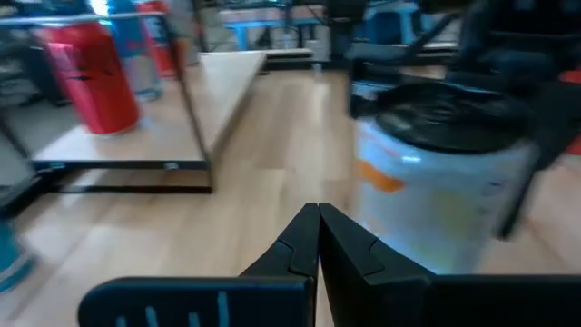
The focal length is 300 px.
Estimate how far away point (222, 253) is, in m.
0.253
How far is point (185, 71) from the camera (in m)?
0.551
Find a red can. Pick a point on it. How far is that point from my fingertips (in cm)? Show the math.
Where the fingertips would meet: pixel (319, 217), depth ≈ 11.0 cm
Red can: pixel (79, 42), depth ≈ 28.5 cm
Ahead = object depth − fingertip depth = 28.5 − 11.0 = 17.5 cm
Right of the fingertips ≈ -21.9 cm
Down from the fingertips ≈ -14.0 cm
Distance = √(ahead² + right² + down²) = √(17.5² + (-21.9)² + (-14.0)²) = 31.3 cm
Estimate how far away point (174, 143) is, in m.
0.323
